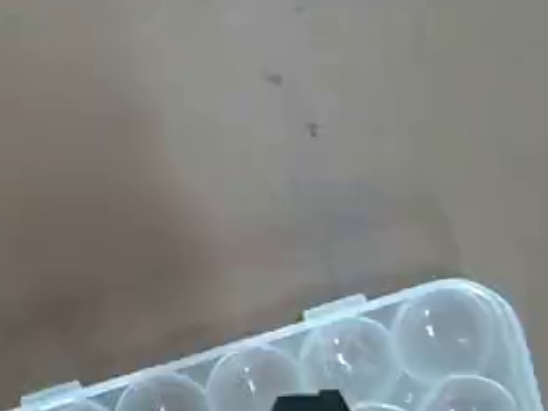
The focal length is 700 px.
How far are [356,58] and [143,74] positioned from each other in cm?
10.9

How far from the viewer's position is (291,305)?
0.373 m

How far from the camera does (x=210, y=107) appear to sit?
1.167 feet

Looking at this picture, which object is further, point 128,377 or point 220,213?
point 220,213

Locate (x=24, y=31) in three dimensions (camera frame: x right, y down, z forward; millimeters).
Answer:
(-126, -89, 338)

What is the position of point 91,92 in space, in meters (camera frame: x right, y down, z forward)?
(-0.094, -0.058, 0.346)

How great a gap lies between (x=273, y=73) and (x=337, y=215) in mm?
81

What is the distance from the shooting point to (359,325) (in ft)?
1.159

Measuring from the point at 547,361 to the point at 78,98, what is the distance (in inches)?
11.14

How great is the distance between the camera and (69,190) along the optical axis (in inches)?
13.81

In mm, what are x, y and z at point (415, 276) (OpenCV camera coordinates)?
(72, 37, 380)

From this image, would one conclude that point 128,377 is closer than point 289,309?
Yes

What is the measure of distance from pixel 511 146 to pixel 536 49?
0.051 m

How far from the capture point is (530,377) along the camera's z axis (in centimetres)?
35.2

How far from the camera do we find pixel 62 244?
353 millimetres

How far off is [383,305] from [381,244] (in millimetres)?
40

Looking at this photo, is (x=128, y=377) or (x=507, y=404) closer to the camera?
(x=128, y=377)

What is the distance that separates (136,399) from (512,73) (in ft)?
0.828

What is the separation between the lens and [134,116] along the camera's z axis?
351 millimetres

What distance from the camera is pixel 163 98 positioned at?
13.85 inches

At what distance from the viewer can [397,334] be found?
0.360 metres
